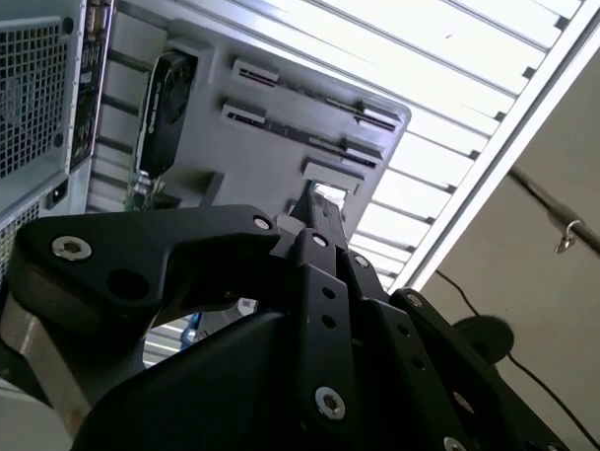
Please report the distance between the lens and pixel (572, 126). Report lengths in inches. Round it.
46 inches from the camera.
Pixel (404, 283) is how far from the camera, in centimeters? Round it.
Somewhere near 45 centimeters.
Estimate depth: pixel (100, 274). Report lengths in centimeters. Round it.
About 7 centimeters from the camera.
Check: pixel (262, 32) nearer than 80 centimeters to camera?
yep
